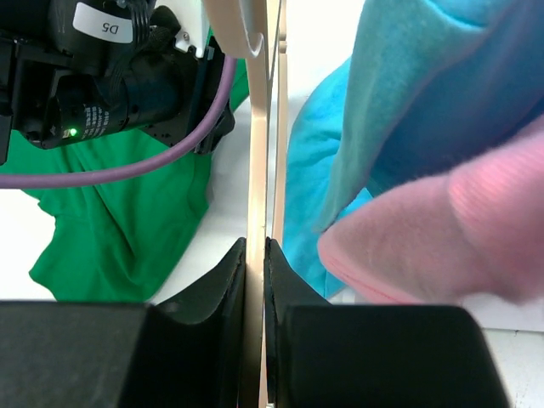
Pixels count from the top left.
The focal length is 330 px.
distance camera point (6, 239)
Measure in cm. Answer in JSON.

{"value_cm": 45.5}

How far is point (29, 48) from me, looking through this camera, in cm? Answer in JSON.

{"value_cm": 15.8}

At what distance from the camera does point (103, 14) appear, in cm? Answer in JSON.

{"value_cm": 15.8}

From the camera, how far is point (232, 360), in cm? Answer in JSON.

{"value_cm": 8.0}

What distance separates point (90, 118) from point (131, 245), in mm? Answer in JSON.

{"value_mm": 216}

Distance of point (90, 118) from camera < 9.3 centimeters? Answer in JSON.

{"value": false}

